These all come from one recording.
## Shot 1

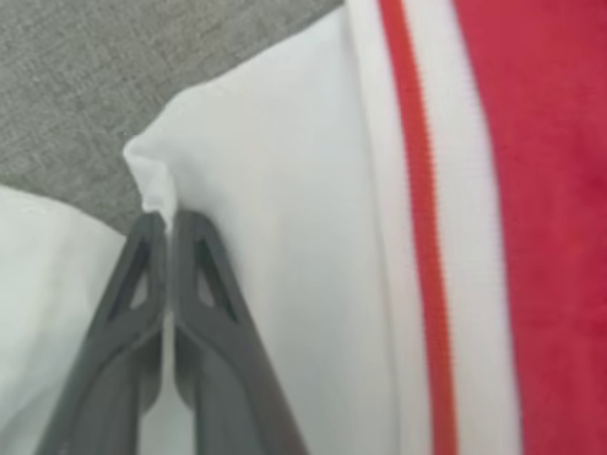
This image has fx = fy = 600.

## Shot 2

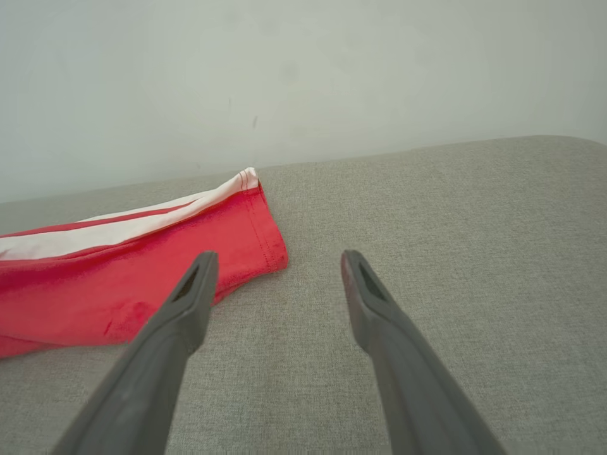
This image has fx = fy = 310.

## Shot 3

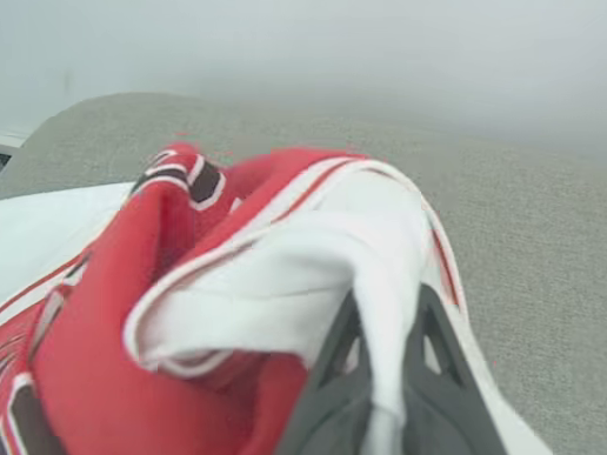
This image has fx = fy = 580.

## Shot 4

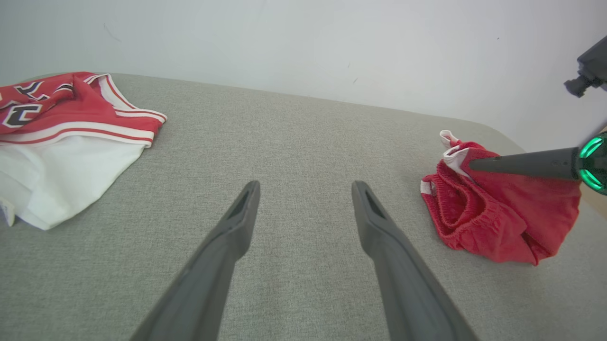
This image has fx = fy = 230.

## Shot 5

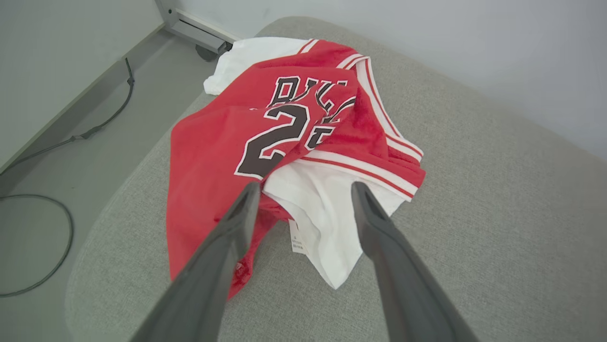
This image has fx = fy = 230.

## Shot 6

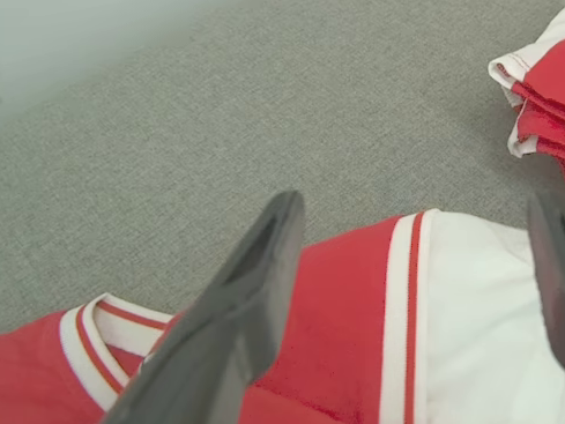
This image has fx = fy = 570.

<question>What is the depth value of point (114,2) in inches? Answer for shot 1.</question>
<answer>about 4 in</answer>
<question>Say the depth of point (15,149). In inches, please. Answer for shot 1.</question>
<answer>about 3 in</answer>
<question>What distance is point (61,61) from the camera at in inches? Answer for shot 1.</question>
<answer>about 3 in</answer>
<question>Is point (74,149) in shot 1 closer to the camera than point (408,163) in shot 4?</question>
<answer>yes</answer>
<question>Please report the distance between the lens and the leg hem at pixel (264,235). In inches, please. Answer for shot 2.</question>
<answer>about 9 in</answer>
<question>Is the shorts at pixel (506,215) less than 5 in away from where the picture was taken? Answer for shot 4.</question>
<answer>no</answer>
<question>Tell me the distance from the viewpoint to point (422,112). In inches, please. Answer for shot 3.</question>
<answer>about 20 in</answer>
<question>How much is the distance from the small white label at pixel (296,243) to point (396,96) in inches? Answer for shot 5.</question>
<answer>about 8 in</answer>
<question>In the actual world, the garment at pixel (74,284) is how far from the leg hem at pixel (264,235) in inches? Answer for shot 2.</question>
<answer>about 6 in</answer>
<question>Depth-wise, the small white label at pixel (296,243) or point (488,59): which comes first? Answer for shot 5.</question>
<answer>the small white label at pixel (296,243)</answer>
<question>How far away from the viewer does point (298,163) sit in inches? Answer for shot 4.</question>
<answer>about 11 in</answer>
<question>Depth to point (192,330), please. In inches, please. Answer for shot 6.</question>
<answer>about 3 in</answer>
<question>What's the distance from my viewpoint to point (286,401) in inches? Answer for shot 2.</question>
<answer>about 7 in</answer>
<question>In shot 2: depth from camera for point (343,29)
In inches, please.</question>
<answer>about 15 in</answer>
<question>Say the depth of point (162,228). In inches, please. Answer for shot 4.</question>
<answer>about 7 in</answer>
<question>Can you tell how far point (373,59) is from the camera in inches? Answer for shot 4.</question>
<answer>about 23 in</answer>
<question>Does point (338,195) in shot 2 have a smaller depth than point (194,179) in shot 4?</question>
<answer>no</answer>
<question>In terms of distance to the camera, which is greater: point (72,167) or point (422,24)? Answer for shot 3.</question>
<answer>point (422,24)</answer>
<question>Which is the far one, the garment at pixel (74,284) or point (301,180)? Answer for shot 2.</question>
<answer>point (301,180)</answer>
